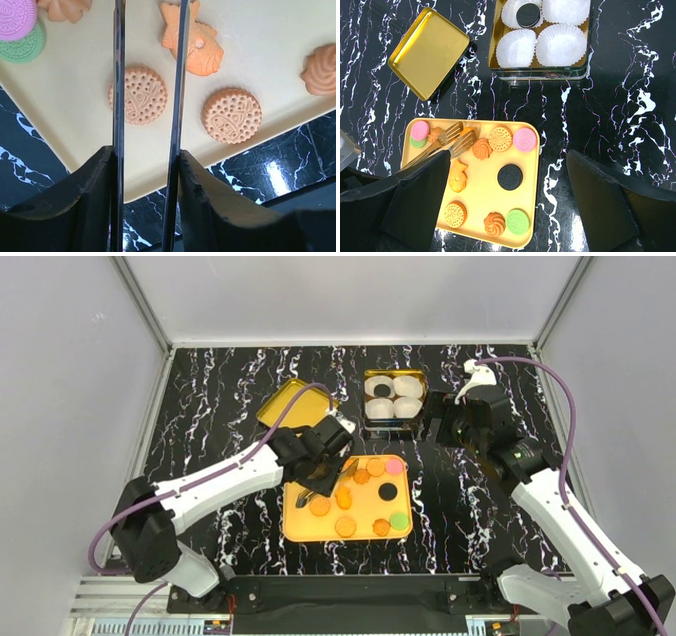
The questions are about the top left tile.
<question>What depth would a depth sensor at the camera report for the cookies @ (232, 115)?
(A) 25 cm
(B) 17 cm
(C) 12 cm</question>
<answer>(A)</answer>
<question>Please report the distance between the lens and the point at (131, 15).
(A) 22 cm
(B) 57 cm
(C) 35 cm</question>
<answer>(A)</answer>
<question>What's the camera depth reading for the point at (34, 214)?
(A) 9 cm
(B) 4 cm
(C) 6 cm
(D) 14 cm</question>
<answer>(C)</answer>
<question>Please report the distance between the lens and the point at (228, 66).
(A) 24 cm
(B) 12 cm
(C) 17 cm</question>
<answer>(A)</answer>
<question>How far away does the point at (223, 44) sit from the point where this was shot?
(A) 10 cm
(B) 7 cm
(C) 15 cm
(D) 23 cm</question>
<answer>(D)</answer>
